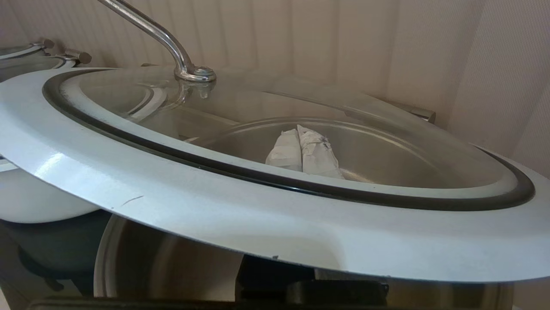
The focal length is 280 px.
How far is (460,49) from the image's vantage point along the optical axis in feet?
0.976

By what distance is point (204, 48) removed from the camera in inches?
22.19

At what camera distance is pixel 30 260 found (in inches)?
13.97

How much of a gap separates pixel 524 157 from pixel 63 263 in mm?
565

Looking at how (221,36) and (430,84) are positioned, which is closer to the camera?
(430,84)

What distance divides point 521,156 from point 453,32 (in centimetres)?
15.6

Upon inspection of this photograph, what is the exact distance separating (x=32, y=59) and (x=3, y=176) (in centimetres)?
73.0

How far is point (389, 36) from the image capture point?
337mm

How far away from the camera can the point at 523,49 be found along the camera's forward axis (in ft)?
0.875

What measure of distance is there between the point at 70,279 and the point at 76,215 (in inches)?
4.52

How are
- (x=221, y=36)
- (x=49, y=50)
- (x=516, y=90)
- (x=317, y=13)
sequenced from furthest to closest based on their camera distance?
1. (x=49, y=50)
2. (x=221, y=36)
3. (x=317, y=13)
4. (x=516, y=90)

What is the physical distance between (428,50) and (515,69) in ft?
0.281

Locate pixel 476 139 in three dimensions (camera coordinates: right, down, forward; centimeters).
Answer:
(23.9, -2.0, 32.7)

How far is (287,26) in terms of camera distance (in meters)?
0.418

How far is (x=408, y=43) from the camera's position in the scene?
327mm

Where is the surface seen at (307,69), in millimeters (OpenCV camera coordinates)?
(49, -137, 436)

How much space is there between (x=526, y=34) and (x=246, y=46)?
38.1 cm

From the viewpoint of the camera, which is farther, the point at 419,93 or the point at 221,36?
the point at 221,36

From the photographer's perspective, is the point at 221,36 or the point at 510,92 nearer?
the point at 510,92

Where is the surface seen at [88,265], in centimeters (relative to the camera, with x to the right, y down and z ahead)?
(-23.7, 13.7, 34.4)

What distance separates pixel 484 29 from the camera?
0.278m

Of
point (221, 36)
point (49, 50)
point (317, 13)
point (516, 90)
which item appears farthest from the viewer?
point (49, 50)

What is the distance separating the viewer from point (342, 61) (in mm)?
392
